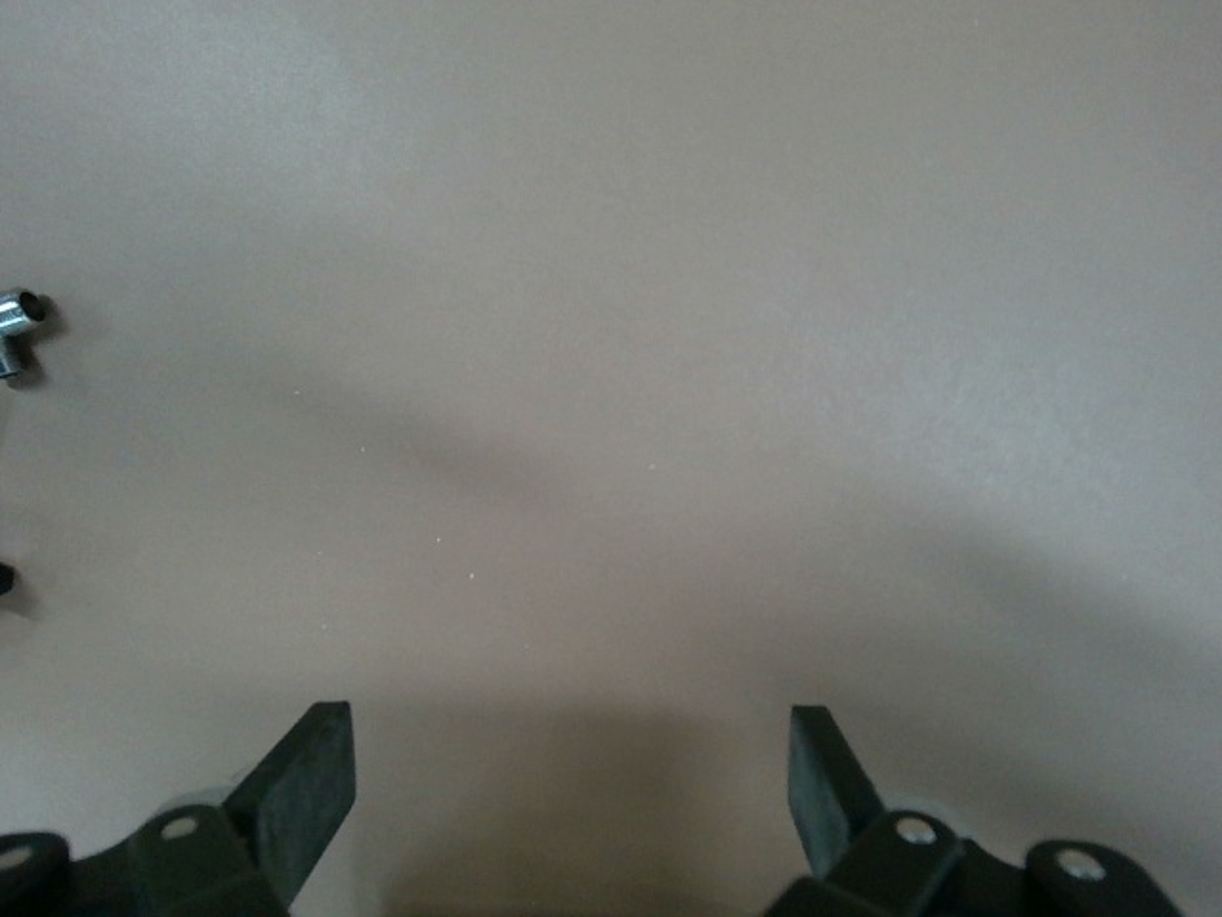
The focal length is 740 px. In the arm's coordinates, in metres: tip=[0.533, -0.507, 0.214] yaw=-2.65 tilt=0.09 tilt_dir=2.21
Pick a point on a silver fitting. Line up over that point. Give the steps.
Silver fitting: at (23, 310)
Spot straight below the gripper: (591, 514)
Error right in the picture ≈ -0.264 m
Error up in the picture ≈ 0.108 m
Picture right, in the arm's axes = (cos(yaw), sin(yaw)) = (cos(-2.65), sin(-2.65)) = (-0.882, -0.472)
Picture up, in the arm's axes = (-sin(yaw), cos(yaw)) = (0.472, -0.882)
Move = error right × picture right + error up × picture up = -0.264 × (-0.882, -0.472) + 0.108 × (0.472, -0.882) = (0.284, 0.029) m
New position = tip + move = (0.533, -0.507) + (0.284, 0.029) = (0.817, -0.478) m
Distance to move = √(0.284² + 0.029²) = 0.285 m
Lined up before moving (within 0.02 m)? 0.285 ≥ 0.02, so no
